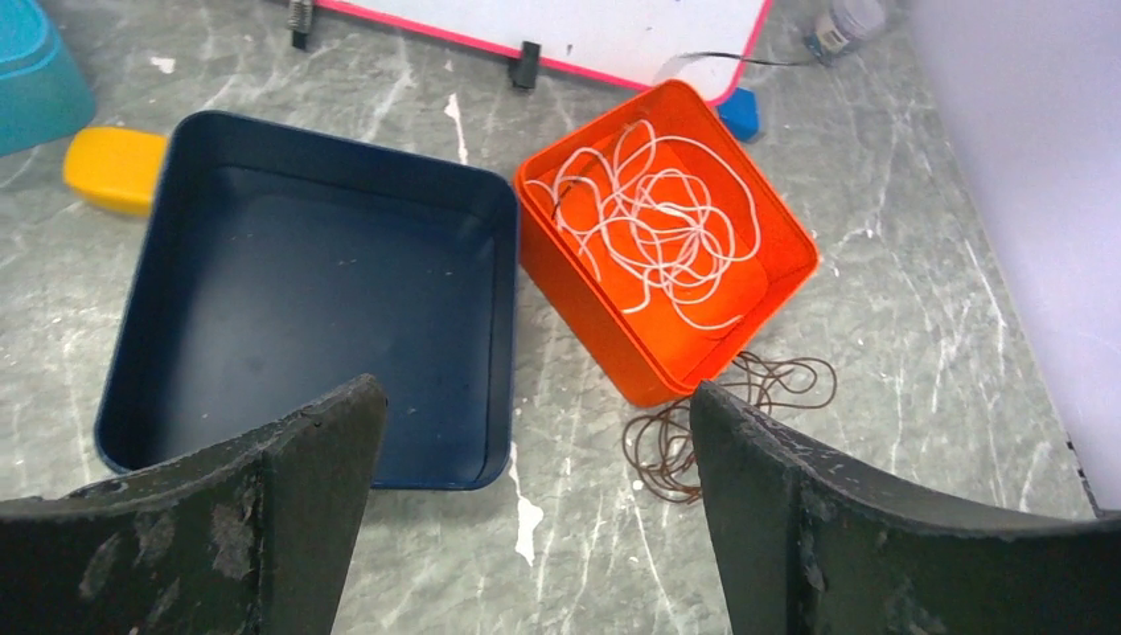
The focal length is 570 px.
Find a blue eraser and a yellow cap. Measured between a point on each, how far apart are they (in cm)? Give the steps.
Blue eraser: pixel (736, 111), depth ≈ 50.4 cm
Yellow cap: pixel (114, 155), depth ≈ 29.7 cm
Offset across the image ≈ 40.4 cm
Depth offset = 50.4 - 29.7 = 20.7 cm
Distance = sqrt(offset across the image^2 + depth offset^2) = sqrt(40.4^2 + 20.7^2) = 45.4 cm
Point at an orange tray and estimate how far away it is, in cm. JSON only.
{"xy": [682, 353], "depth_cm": 42.5}
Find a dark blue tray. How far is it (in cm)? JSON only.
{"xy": [328, 270], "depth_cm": 34.5}
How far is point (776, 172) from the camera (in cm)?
53.1
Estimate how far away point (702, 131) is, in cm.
44.9
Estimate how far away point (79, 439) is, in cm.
27.5
